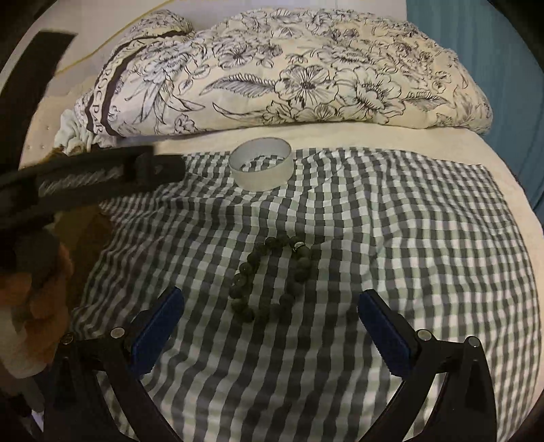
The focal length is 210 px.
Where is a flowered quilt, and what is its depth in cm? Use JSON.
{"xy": [263, 66], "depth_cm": 28.6}
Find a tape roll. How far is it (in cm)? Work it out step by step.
Location: (269, 178)
Opposite edges: (231, 173), (293, 154)
Apparent span = √((293 − 231)² + (173 − 154)²) = 65 px
Actual span ≈ 7.7 cm
Distance from the camera = focal length × actual span / apparent span = 210 × 7.7 / 65 = 24.9 cm
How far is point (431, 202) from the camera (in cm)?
18.5
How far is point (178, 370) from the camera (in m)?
0.13
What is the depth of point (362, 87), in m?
0.27
